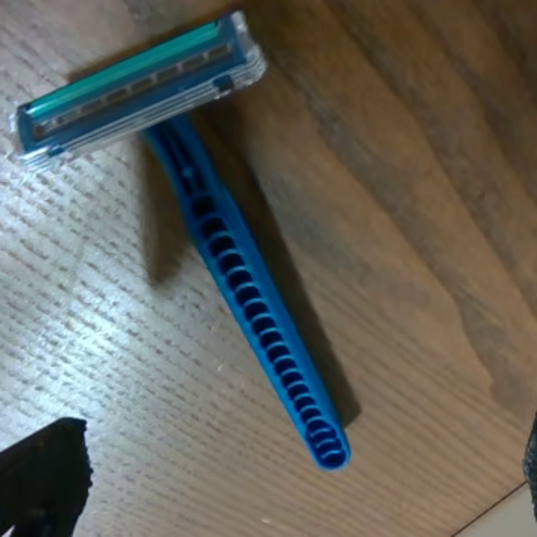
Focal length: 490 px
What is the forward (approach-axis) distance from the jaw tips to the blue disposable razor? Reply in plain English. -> Approx. 15 millimetres.
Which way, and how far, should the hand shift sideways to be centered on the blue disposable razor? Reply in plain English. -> Roughly 26 millimetres left for the blue disposable razor.
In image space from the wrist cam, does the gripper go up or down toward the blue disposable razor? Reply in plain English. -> Nudge it up.
